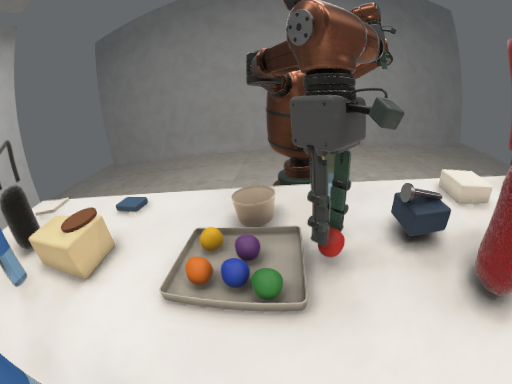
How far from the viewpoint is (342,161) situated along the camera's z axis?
0.266 m

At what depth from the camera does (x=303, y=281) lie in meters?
0.277

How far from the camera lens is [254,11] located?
3.086 meters

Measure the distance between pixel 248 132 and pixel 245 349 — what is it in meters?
4.347

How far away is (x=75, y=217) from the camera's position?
1.150 feet

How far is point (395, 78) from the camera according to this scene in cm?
327.9

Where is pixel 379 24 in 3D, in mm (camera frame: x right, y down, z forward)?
(507, -687, 523)

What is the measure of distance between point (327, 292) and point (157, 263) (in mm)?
310

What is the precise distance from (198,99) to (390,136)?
443.8cm

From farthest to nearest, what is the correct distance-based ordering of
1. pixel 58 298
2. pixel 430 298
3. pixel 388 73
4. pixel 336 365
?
pixel 388 73 > pixel 58 298 > pixel 430 298 > pixel 336 365

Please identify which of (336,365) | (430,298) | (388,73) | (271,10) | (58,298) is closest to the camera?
(336,365)

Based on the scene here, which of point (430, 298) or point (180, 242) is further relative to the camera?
point (180, 242)

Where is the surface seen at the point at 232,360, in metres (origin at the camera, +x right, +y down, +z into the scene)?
(-0.027, 0.197, 0.180)

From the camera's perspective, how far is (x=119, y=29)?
329.4cm

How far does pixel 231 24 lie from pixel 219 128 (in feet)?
7.849

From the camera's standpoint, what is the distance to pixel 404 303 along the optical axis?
20.3 cm

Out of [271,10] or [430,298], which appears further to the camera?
[271,10]

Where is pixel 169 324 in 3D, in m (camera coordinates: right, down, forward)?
(-0.122, 0.187, 0.227)

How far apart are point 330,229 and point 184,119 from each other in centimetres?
469.5

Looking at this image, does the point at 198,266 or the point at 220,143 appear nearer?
the point at 198,266

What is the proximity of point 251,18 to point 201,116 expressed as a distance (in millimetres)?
2474

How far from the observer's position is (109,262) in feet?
1.148

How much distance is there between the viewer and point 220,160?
3943 millimetres
